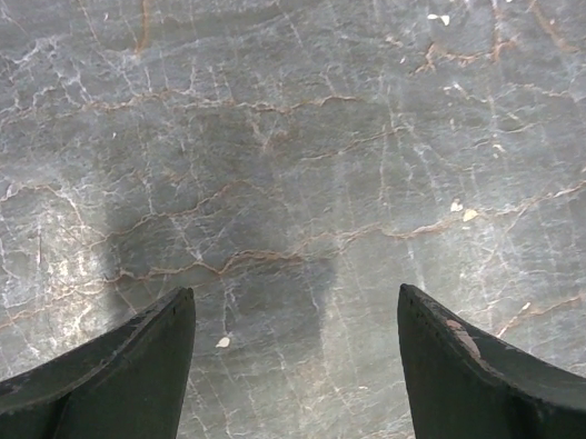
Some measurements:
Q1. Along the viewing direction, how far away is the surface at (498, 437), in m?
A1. About 0.072 m.

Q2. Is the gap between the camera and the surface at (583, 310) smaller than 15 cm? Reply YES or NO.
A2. NO.

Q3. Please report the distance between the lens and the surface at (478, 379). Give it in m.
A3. Around 0.080 m.

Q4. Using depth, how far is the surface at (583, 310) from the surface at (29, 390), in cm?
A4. Around 22.2 cm, point to point.

